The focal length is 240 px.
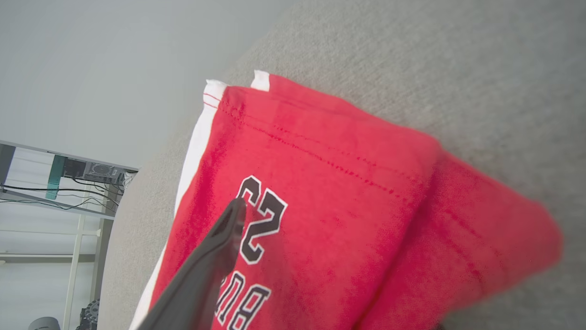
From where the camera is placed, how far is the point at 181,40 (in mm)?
464

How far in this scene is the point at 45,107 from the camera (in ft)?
1.808

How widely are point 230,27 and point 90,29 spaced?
25.1 centimetres

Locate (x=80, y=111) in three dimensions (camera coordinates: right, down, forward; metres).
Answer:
(-0.538, -0.137, 0.581)

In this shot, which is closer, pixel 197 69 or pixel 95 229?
pixel 197 69

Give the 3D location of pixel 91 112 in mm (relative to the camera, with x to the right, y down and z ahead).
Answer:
(-518, -134, 591)

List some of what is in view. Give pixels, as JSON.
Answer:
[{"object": "red fabric", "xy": [347, 183]}]

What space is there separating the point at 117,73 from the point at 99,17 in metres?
0.127

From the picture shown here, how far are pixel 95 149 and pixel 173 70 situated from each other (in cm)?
43.2

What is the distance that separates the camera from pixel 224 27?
1.483 feet

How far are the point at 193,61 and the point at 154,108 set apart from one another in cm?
19.6

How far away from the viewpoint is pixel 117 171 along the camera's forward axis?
1.227 m

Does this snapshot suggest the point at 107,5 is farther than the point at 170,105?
No

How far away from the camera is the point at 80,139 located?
0.666m

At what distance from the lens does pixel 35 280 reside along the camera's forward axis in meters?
1.497

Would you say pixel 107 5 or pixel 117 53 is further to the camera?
pixel 117 53

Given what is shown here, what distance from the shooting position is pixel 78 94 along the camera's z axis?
540 millimetres

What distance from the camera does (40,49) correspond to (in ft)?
1.428
